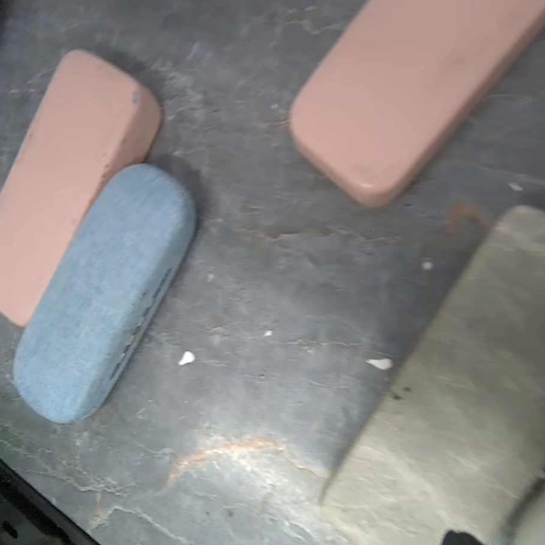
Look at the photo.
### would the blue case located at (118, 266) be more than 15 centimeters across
No.

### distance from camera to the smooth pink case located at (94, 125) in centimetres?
24.3 centimeters.

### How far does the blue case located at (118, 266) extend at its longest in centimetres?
15.7 centimeters.

